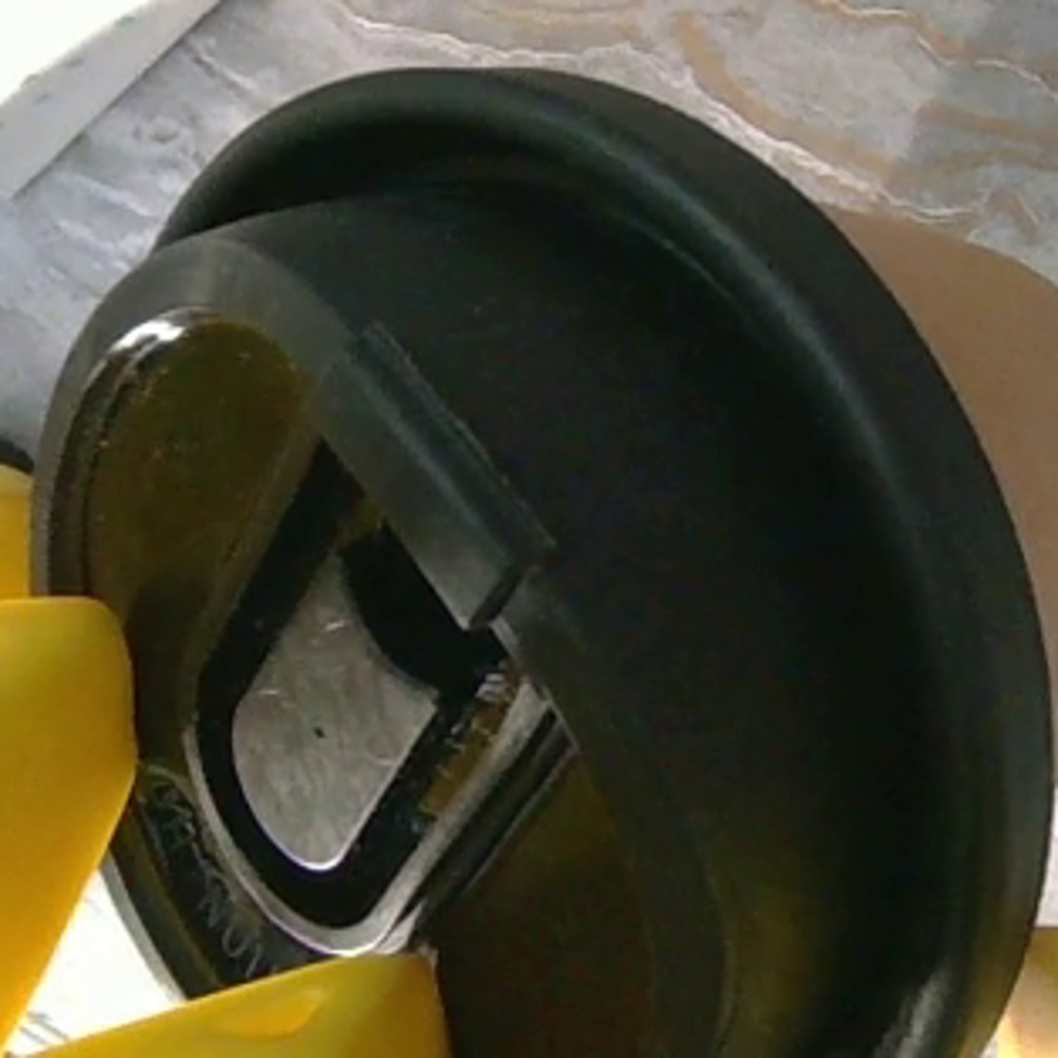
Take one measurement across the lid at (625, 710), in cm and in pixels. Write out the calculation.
Real size ≈ 7.6 cm
Edges: (133, 270), (989, 1036)
Size in pixels = √((989 - 133)² + (1036 - 270)²) = 1149 px
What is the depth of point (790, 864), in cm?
7.5
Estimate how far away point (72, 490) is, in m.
0.104
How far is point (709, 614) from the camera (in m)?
0.074
